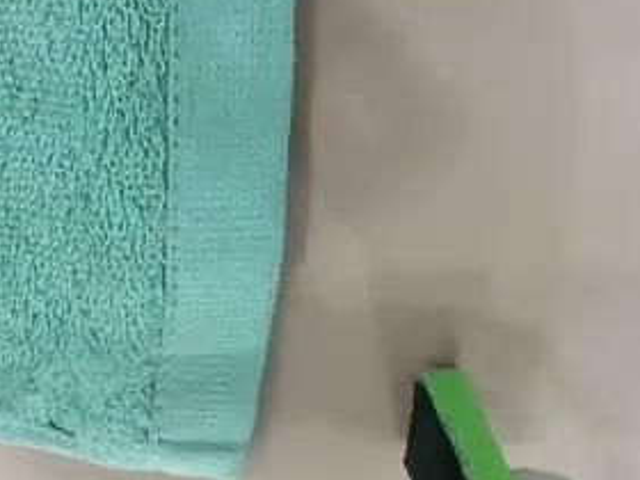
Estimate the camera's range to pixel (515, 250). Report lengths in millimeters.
139
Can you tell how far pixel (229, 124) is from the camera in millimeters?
128
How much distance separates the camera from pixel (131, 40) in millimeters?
121
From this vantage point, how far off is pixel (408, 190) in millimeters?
134
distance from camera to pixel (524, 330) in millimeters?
146
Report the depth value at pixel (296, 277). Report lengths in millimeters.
141
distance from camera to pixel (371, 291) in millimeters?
142
